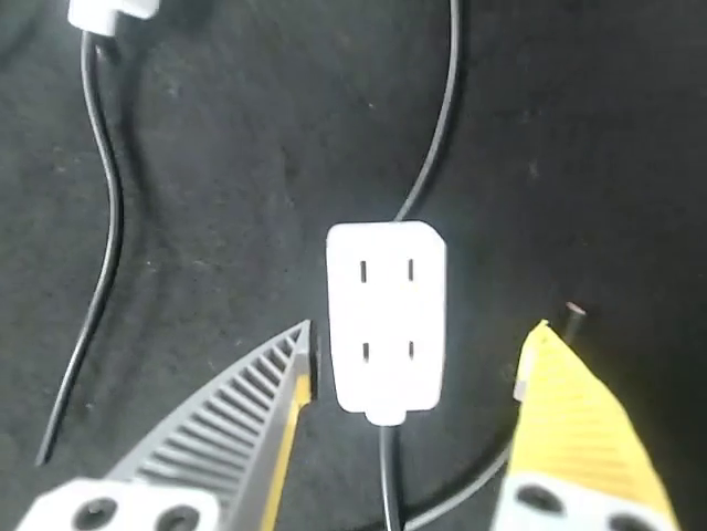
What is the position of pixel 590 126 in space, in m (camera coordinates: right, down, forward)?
(0.069, -0.037, 0.139)

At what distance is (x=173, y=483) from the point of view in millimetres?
78

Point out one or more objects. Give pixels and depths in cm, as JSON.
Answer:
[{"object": "outlet socket", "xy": [388, 316], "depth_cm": 10.9}]

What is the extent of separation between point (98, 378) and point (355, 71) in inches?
4.83

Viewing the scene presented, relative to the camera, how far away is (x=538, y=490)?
72 mm

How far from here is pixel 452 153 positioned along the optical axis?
14.3cm

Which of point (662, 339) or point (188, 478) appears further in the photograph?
point (662, 339)

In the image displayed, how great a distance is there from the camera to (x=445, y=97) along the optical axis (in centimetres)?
14.1

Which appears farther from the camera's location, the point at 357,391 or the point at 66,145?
the point at 66,145

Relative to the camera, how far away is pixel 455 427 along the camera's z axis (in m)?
0.153

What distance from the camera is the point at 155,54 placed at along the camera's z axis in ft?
0.476

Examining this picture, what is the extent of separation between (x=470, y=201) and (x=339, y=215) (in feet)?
0.124

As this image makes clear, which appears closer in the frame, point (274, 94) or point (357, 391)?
point (357, 391)

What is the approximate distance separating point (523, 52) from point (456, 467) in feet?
0.401

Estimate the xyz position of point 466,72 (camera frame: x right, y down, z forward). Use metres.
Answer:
(0.035, -0.052, 0.140)

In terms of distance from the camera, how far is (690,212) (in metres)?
0.140

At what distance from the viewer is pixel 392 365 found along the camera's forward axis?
0.369 feet

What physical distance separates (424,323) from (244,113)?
0.081 metres
